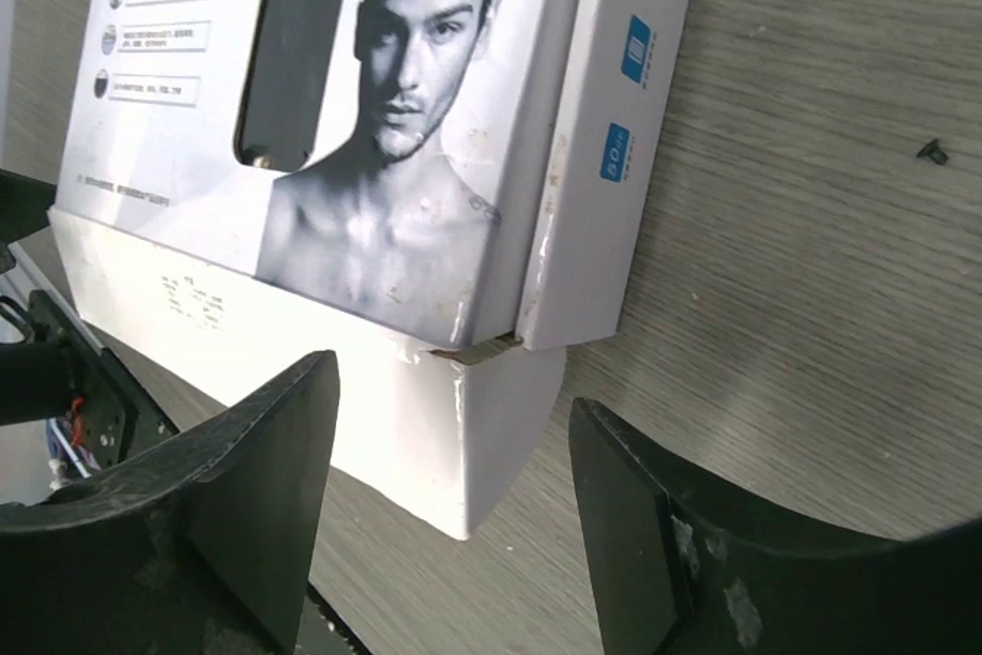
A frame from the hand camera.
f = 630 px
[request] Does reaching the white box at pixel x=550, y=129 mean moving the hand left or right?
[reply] Right, as far as I can tell.
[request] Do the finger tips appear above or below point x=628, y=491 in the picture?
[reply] The finger tips appear above point x=628, y=491 in the picture.
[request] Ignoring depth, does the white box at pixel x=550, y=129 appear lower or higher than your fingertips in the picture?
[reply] The white box at pixel x=550, y=129 is higher in the picture.
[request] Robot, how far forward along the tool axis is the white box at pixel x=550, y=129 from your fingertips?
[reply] Close to 61 mm.
